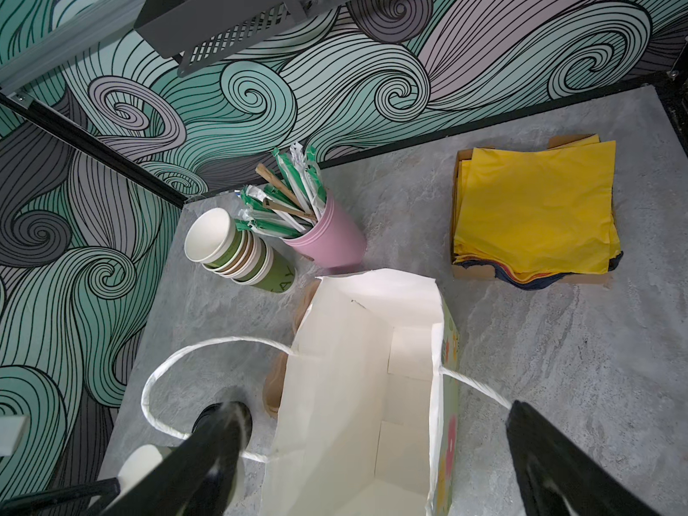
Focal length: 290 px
**Question:** Along the viewing direction, how far away is point (508, 210)? Report lengths in inches. Roughly is fine.
**Answer:** 17 inches.

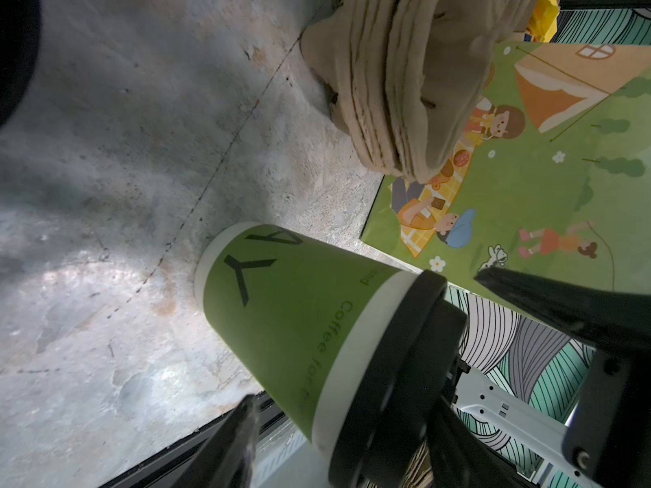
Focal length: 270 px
**Question:** Along the viewing direction, how far away is point (577, 420)? Report lengths in inches. Roughly is fine.
**Answer:** 5 inches.

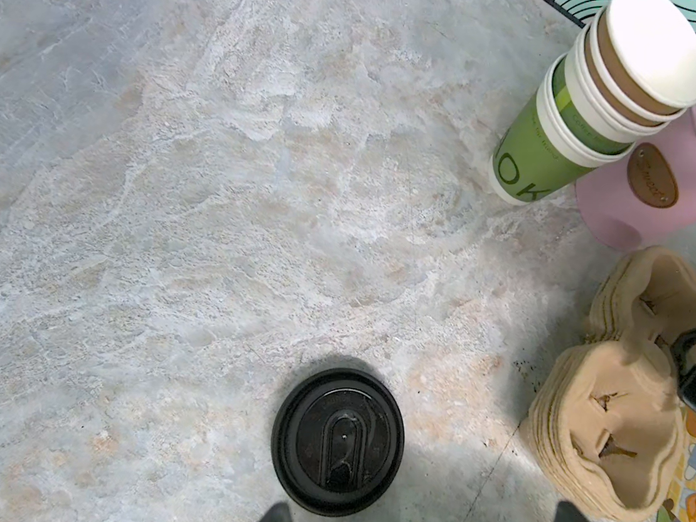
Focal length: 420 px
**Question:** Along the viewing direction, how far away is point (577, 153)? Report lengths in inches. Roughly is fine.
**Answer:** 12 inches.

